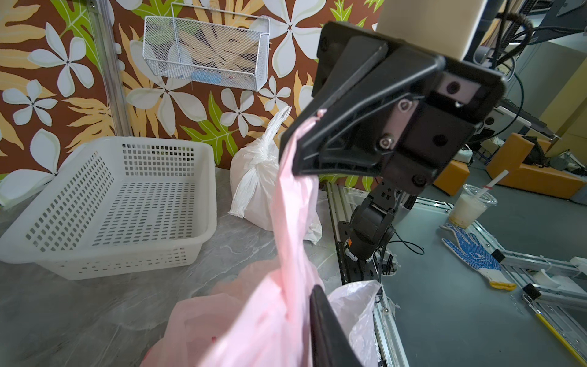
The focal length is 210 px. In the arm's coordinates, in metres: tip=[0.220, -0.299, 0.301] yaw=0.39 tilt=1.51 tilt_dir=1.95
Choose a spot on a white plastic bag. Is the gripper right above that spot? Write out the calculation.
White plastic bag: pixel (257, 190)
Spot straight below the gripper: (292, 297)
Gap right in the picture ≈ -0.046 m
Gap up in the picture ≈ 0.341 m
Picture right, in the arm's axes = (cos(yaw), sin(yaw)) = (cos(0.39), sin(0.39)) = (0.925, 0.380)
Picture up, in the arm's axes = (-sin(yaw), cos(yaw)) = (-0.380, 0.925)
Move = gap right × picture right + gap up × picture up = -0.046 × (0.925, 0.380) + 0.341 × (-0.380, 0.925) = (-0.172, 0.298) m
Goal = tip + move = (0.220, -0.299) + (-0.172, 0.298) = (0.048, -0.001) m
Length of the move = √((-0.172)² + 0.298²) = 0.344 m
Lined up (within 0.02 m)? 0.344 ≥ 0.02, so no
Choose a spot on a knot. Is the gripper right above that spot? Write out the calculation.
Knot: pixel (265, 149)
Spot straight below the gripper: (292, 297)
Gap right in the picture ≈ -0.046 m
Gap up in the picture ≈ 0.428 m
Picture right, in the arm's axes = (cos(yaw), sin(yaw)) = (cos(0.39), sin(0.39)) = (0.925, 0.380)
Picture up, in the arm's axes = (-sin(yaw), cos(yaw)) = (-0.380, 0.925)
Move = gap right × picture right + gap up × picture up = -0.046 × (0.925, 0.380) + 0.428 × (-0.380, 0.925) = (-0.205, 0.378) m
Goal = tip + move = (0.220, -0.299) + (-0.205, 0.378) = (0.015, 0.079) m
Length of the move = √((-0.205)² + 0.378²) = 0.430 m
Lined up (within 0.02 m)? 0.430 ≥ 0.02, so no
